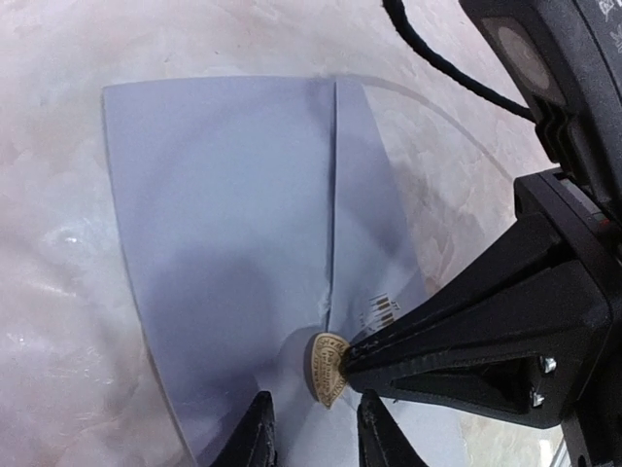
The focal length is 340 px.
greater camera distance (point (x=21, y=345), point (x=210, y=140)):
point (x=210, y=140)
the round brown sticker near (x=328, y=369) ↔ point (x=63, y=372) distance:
8 cm
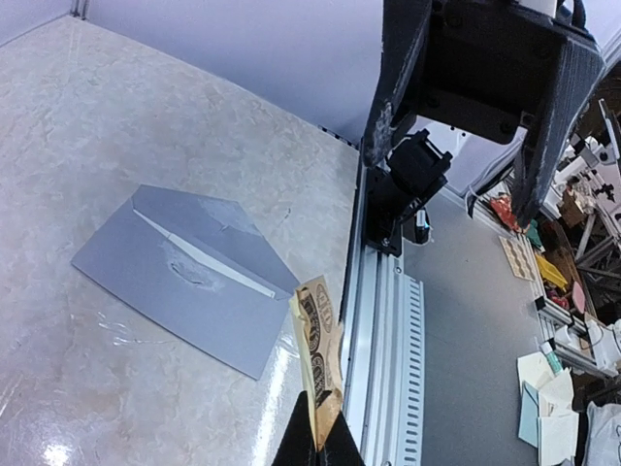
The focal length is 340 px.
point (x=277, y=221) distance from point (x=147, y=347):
23 cm
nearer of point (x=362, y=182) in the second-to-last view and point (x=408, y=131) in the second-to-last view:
point (x=362, y=182) in the second-to-last view
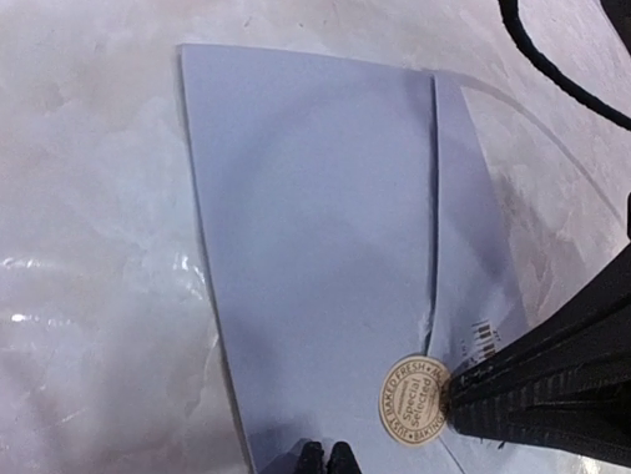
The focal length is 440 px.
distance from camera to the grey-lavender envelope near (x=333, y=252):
12 cm
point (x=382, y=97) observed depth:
15 cm
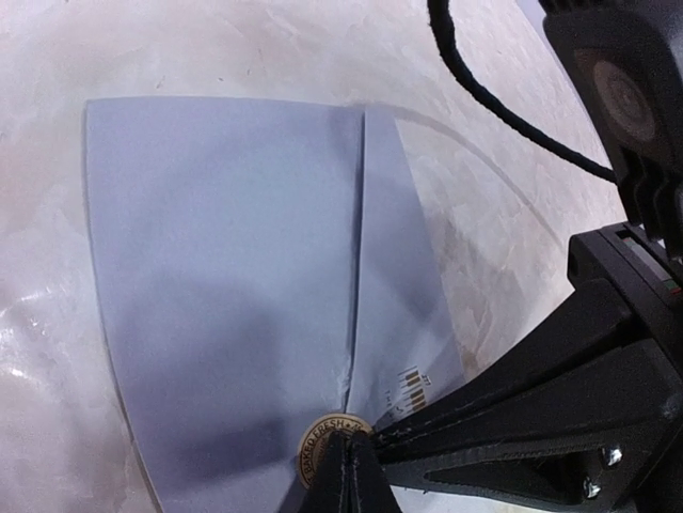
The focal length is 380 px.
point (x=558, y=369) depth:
8 cm
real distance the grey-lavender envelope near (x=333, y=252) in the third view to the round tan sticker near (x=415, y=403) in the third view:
5 cm
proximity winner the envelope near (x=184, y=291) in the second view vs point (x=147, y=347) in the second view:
point (x=147, y=347) in the second view
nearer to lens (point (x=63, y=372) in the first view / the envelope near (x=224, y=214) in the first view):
point (x=63, y=372) in the first view
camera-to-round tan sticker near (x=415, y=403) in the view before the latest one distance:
12 cm
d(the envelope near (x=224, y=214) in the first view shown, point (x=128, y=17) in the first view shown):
9 cm
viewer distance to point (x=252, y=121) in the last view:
11 cm
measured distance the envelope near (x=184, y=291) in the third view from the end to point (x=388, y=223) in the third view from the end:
33 cm
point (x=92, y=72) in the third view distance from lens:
10 cm
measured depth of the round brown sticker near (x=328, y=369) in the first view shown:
11 cm
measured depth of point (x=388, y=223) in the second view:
53 cm
